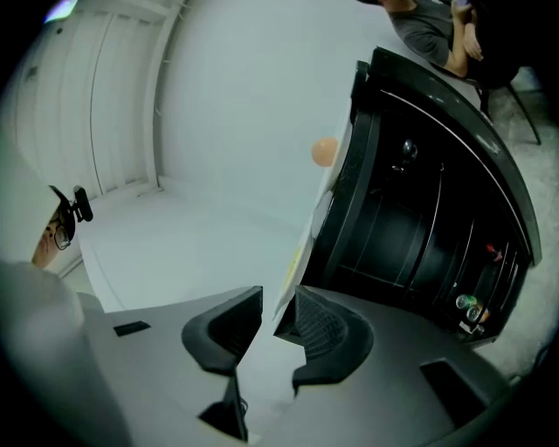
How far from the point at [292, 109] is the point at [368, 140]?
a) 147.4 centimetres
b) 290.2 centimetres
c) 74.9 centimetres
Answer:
c
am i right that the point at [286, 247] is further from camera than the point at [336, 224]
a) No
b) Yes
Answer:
b
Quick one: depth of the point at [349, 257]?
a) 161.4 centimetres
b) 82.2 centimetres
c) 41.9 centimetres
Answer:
c
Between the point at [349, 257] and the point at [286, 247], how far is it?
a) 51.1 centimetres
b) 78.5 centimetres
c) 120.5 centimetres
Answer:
a
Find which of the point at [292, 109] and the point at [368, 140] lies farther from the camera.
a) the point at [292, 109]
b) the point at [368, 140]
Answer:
a
